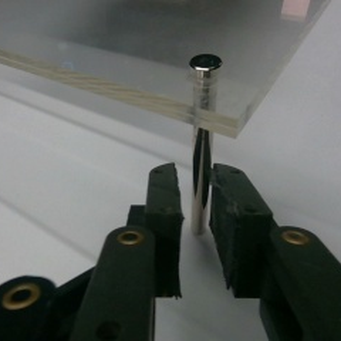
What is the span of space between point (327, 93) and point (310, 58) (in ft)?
0.092

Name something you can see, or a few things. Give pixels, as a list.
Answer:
- sheet (80, 49)

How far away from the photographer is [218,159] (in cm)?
14.3

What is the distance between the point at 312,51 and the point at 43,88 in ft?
0.534

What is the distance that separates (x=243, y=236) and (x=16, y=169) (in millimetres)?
132

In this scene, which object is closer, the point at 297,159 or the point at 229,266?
the point at 229,266

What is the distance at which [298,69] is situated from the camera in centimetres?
16.8

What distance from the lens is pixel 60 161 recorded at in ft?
0.518

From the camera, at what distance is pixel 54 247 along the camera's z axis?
13.1 cm

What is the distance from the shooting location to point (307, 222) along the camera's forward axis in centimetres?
11.9

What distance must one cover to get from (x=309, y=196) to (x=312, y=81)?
0.228 ft

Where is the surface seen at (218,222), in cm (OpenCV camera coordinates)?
(1.3, 1.5, 8.8)

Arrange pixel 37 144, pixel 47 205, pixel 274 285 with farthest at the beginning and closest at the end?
pixel 37 144 → pixel 47 205 → pixel 274 285

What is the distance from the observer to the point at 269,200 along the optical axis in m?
0.127

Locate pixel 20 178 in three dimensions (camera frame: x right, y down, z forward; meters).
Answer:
(-0.076, 0.004, 0.156)

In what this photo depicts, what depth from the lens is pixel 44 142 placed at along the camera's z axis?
16.7 centimetres

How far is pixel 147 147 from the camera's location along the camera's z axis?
0.154 meters

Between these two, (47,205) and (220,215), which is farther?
(47,205)
